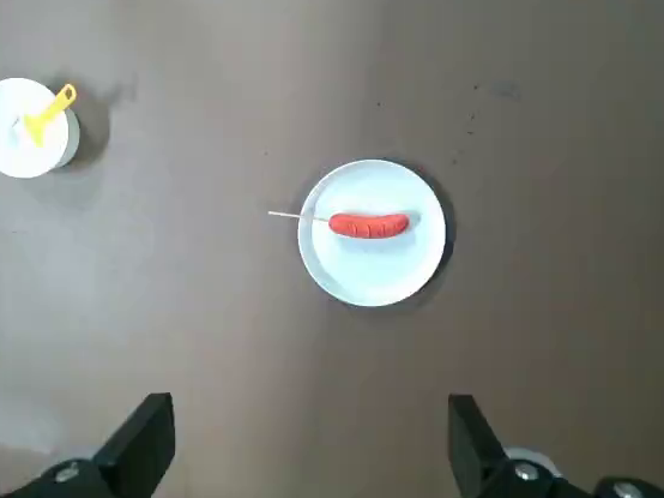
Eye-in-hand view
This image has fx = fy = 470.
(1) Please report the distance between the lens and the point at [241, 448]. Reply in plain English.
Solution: Looks like 25.5 in.
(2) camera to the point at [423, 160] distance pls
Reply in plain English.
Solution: 22.9 in from the camera.
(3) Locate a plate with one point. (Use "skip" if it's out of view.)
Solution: [372, 261]
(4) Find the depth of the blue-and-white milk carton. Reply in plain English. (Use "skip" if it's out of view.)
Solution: skip
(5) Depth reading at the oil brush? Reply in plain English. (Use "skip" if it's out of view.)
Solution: Approximately 22.0 in.
